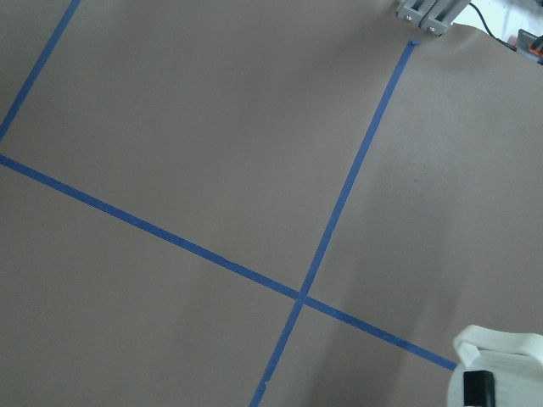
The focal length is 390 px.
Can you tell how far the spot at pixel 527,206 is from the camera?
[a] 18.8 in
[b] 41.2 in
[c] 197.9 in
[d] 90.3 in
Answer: a
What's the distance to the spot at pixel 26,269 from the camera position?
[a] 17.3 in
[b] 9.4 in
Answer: a
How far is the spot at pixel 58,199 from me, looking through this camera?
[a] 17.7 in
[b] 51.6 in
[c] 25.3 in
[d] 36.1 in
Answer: a
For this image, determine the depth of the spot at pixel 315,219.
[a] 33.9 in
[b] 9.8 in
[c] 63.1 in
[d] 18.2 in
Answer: d
